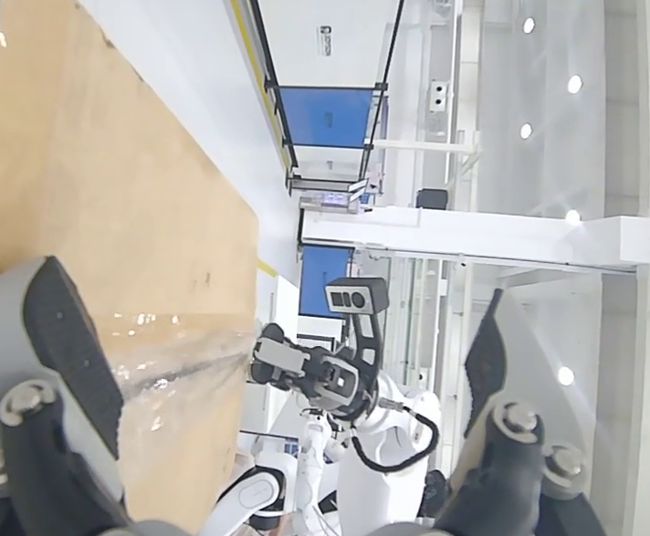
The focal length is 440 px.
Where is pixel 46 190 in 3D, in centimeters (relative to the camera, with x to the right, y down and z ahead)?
(-6.7, -1.9, 9.8)

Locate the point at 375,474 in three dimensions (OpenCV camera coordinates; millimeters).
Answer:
(56, 227, 481)

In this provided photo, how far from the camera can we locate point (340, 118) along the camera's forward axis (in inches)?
186.72

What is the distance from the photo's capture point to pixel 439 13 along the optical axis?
7064mm

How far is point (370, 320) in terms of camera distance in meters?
0.49

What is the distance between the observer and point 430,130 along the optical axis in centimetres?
722.5

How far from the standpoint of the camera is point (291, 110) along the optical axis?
4.61m

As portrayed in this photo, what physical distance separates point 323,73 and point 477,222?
3.28m

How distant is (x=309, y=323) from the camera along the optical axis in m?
7.90

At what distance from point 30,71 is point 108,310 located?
7.3 centimetres

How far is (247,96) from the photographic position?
3512mm

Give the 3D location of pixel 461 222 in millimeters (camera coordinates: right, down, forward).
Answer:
(1869, -627, 6247)

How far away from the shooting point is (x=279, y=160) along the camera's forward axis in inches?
212.80

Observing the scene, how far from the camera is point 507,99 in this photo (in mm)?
7495

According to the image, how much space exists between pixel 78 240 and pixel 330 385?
0.34 meters

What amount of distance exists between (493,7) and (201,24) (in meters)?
6.74

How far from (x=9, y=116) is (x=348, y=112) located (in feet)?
15.77
